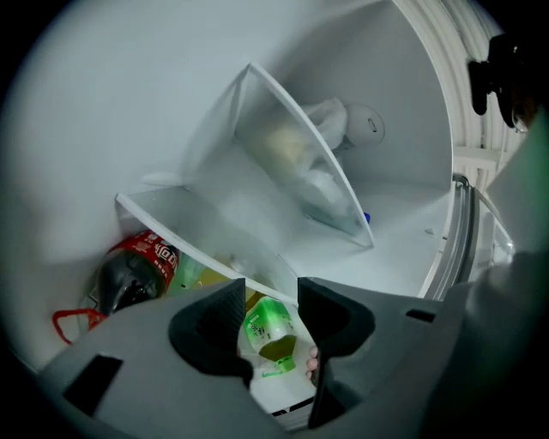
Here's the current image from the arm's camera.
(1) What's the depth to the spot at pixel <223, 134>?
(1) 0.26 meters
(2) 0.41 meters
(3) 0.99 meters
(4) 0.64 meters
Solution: (1)
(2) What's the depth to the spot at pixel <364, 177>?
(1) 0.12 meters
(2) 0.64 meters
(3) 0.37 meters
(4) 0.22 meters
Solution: (3)
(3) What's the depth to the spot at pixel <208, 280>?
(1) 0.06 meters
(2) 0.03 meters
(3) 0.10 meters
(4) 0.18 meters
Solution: (4)
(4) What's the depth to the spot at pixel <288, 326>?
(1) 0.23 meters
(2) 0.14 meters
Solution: (1)
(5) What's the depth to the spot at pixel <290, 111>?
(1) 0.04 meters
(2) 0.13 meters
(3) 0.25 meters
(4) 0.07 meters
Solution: (2)
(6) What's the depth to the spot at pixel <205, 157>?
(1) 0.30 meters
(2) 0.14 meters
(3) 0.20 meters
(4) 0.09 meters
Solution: (1)
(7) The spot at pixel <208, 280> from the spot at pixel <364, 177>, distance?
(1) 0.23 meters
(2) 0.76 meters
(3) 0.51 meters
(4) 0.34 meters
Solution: (3)
